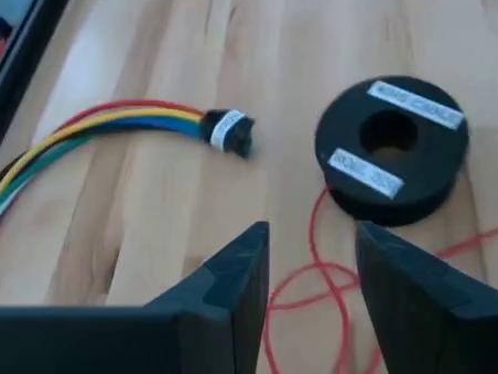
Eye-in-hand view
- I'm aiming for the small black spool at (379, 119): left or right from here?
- Right
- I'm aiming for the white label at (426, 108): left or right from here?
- Right
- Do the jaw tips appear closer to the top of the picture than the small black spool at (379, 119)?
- No
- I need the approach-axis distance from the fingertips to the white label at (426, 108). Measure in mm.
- 68 mm
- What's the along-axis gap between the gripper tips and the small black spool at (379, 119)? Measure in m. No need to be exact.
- 0.08 m
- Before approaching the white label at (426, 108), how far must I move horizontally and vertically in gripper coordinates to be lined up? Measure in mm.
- Right: 55 mm, then up: 30 mm
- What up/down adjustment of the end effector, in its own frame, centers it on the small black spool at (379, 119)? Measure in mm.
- Up: 23 mm
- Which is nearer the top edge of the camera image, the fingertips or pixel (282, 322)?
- The fingertips
